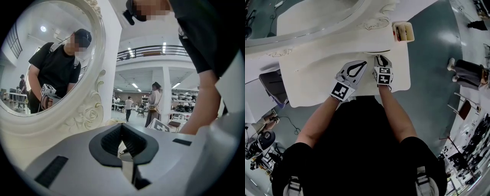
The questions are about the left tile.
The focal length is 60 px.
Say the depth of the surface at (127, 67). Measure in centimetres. 249.5 centimetres
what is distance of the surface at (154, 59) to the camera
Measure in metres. 1.889 metres
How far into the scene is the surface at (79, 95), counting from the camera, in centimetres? 17.7 centimetres
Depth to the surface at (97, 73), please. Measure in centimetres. 23.8 centimetres
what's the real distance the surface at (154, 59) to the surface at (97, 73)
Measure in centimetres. 259.8 centimetres
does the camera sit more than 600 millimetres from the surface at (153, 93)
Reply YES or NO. YES
